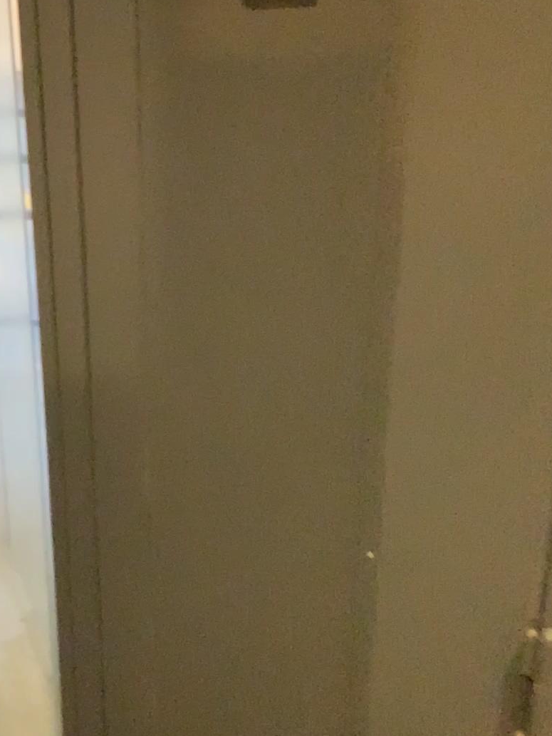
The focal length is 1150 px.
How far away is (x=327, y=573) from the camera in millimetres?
1626

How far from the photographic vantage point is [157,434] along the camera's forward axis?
1.45m

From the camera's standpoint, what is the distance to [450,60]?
143cm

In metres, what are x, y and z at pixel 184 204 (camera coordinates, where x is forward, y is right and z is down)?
(1.35, -0.11, -0.19)

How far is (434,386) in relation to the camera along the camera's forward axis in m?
1.61

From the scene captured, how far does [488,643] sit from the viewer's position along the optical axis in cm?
183

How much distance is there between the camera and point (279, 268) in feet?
4.68

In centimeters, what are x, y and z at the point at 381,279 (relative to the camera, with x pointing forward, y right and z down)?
(150, 14, -12)

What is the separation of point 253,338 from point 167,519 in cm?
27

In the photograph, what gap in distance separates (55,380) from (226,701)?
57cm

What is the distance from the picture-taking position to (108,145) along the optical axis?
129 cm

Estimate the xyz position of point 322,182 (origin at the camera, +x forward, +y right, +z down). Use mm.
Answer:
(1407, 56, -225)

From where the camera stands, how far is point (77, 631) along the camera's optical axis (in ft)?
4.95

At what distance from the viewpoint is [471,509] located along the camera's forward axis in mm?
1714
